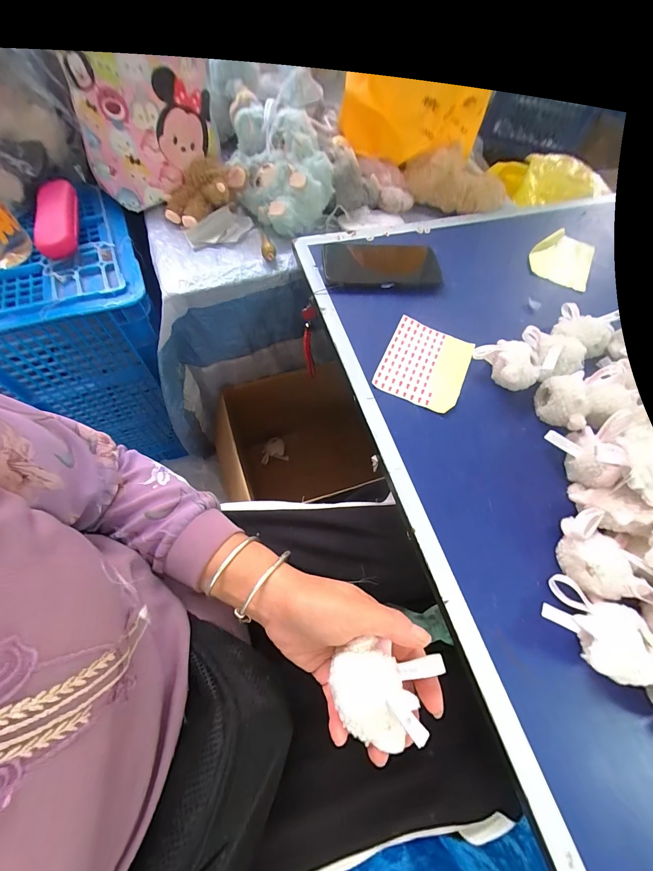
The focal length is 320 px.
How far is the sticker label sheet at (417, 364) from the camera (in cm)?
40.1
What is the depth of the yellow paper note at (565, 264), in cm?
50.7
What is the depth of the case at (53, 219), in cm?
45.9
